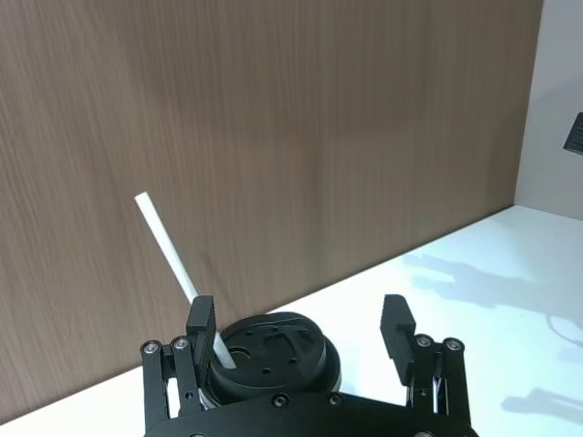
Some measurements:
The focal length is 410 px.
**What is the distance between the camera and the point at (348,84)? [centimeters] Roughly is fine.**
about 45cm

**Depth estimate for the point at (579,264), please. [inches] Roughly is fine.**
about 22in

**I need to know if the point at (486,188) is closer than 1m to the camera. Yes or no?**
yes

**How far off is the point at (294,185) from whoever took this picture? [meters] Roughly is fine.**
about 0.45m

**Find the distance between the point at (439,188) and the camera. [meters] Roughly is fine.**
about 0.61m

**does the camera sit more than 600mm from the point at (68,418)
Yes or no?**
no

